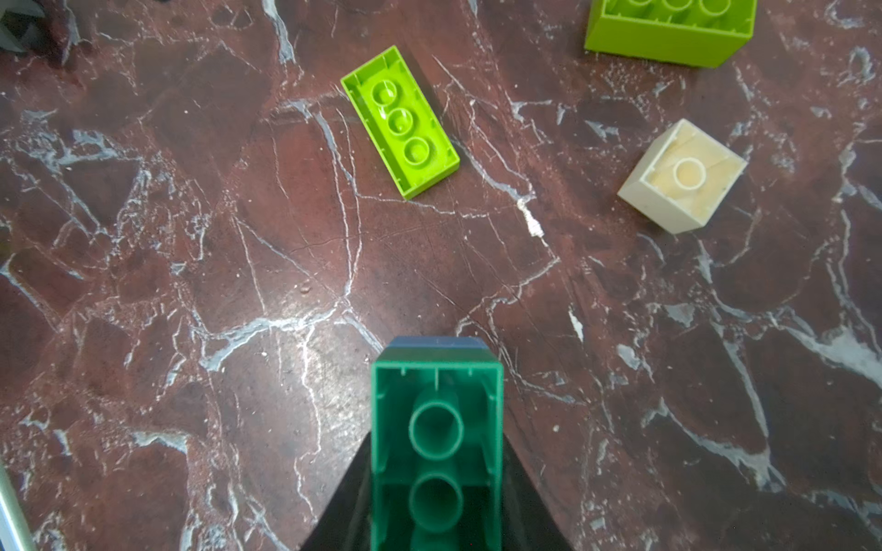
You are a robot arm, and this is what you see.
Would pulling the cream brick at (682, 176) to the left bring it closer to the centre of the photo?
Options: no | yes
yes
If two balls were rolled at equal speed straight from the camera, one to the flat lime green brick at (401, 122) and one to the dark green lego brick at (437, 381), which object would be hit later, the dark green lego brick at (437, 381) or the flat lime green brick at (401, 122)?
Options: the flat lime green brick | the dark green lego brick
the flat lime green brick
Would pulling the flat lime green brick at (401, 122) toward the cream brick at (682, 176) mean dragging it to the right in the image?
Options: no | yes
yes
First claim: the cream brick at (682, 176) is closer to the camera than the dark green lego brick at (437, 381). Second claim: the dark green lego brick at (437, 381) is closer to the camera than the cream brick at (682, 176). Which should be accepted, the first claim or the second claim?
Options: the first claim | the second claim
the second claim
